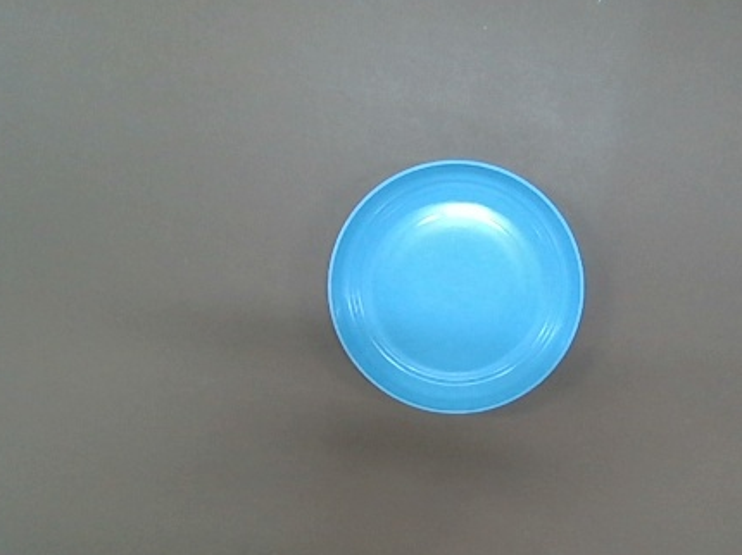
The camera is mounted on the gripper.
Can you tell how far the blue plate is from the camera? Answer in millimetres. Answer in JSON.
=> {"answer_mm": 534}
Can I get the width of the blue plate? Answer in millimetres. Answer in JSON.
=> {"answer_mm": 199}
